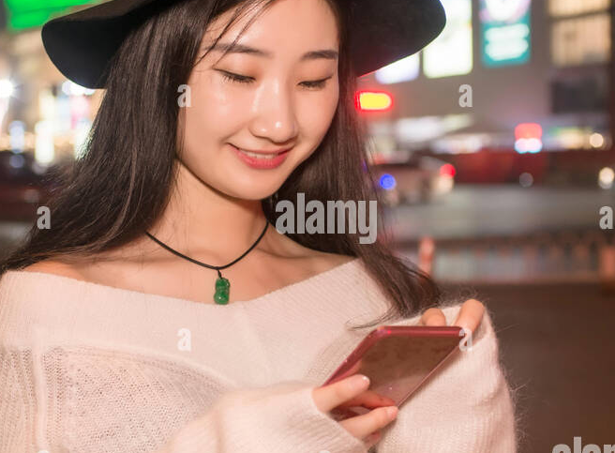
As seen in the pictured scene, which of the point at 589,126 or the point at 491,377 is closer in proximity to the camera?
the point at 491,377

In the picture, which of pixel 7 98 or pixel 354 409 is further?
pixel 7 98

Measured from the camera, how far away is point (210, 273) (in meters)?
2.06

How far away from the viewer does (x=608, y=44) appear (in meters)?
51.9

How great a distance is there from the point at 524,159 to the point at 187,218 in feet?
144

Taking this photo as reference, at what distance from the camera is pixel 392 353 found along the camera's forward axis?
1.49 meters

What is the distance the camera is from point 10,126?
6961cm

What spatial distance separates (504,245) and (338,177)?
16.0 meters

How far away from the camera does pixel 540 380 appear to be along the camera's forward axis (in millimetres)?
8454

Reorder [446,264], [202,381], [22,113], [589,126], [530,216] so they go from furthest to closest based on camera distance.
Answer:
[22,113], [589,126], [530,216], [446,264], [202,381]

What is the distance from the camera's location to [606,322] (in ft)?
37.3

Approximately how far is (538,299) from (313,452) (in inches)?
460

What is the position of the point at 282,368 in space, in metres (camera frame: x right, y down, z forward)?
(-0.04, 0.23, 1.95)

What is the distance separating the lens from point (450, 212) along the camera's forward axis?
1066 inches

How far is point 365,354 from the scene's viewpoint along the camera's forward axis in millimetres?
1478

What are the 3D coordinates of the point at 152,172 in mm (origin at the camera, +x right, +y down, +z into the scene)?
(-260, -91, 2014)

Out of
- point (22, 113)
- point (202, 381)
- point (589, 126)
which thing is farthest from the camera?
point (22, 113)

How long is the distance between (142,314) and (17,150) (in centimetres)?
2155

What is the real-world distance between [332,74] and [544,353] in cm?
796

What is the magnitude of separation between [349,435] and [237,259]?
0.65 m

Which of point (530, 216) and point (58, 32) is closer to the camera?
point (58, 32)

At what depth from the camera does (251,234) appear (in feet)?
7.19

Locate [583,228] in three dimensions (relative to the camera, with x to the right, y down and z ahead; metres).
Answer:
(5.15, 0.04, 22.23)
